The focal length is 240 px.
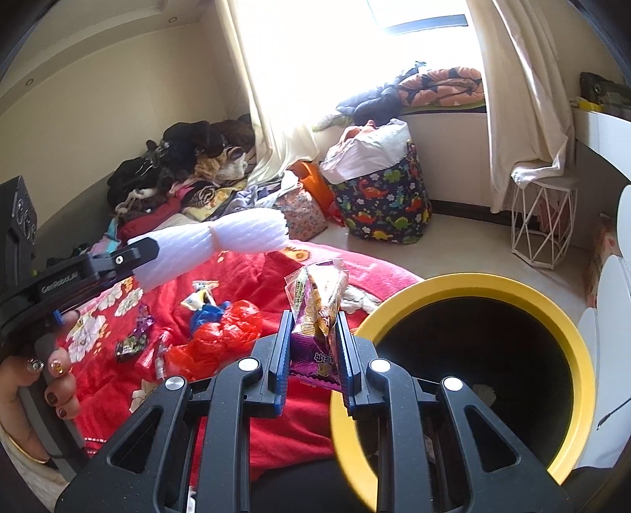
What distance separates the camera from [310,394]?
22.5 centimetres

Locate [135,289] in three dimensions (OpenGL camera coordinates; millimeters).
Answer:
(-506, -87, -548)

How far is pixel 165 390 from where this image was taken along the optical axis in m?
0.06

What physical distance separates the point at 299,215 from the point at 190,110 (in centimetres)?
187.0

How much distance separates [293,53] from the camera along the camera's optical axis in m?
1.51

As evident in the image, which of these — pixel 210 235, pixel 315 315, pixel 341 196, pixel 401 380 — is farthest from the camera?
pixel 341 196

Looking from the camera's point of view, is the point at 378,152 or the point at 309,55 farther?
the point at 309,55

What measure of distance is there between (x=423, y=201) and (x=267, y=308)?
3.721 ft

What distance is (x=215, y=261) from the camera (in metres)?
0.51

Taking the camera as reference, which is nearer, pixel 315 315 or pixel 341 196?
pixel 315 315

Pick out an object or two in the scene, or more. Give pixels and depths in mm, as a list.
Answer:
- yellow-rimmed black bin (509, 288): 209 mm
- purple snack wrapper (318, 312): 112 mm
- red plastic bag (221, 339): 250 mm

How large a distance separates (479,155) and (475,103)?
0.946 feet

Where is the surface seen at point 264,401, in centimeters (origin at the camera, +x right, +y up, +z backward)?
(-1.5, -4.5, -6.5)

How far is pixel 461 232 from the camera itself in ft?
3.83

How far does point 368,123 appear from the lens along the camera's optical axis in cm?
115.8

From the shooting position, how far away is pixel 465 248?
3.485ft

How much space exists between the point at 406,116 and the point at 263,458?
1.52 m

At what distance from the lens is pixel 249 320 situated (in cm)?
27.6
